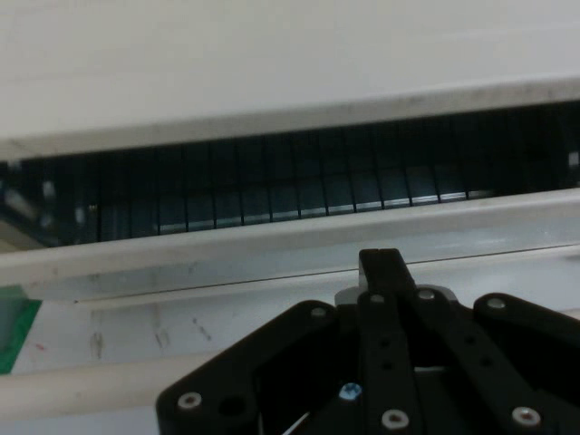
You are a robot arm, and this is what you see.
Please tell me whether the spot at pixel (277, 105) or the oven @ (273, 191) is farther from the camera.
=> The oven @ (273, 191) sits farther back.
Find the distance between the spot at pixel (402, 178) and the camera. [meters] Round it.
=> The camera is 0.50 metres from the spot at pixel (402, 178).
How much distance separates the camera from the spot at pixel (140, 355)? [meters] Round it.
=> Roughly 0.49 metres from the viewpoint.
